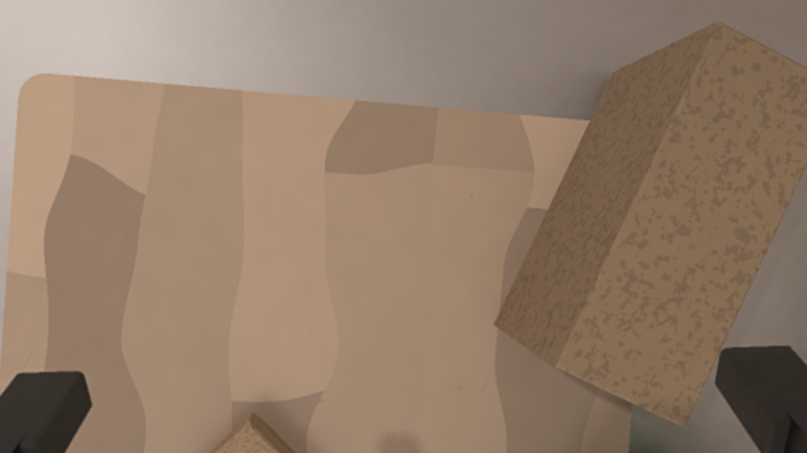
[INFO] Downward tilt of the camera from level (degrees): 84
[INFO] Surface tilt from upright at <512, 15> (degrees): 90
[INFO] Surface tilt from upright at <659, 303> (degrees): 90
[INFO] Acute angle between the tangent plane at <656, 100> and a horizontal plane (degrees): 90
